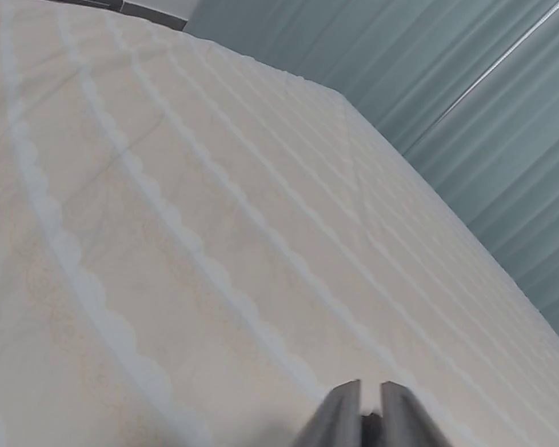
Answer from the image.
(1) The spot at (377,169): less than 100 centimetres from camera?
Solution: yes
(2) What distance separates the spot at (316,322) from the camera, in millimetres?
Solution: 219 millimetres
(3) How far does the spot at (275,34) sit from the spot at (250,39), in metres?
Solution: 0.17 metres
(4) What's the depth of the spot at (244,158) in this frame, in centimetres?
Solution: 33 centimetres
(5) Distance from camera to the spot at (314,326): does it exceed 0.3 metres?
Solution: no
